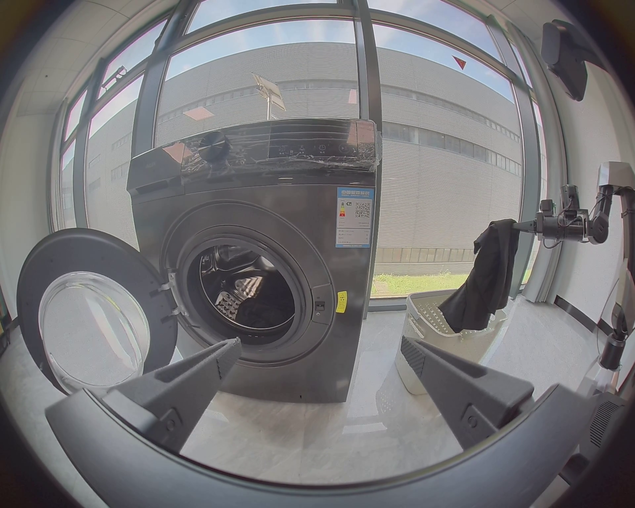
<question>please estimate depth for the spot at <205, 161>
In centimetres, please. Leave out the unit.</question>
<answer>26.4</answer>
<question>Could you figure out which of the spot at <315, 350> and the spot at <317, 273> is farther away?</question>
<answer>spot at <315, 350></answer>
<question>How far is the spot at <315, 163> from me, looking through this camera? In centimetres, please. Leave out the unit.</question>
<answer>26.8</answer>
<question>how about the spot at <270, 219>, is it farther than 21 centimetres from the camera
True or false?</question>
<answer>True</answer>
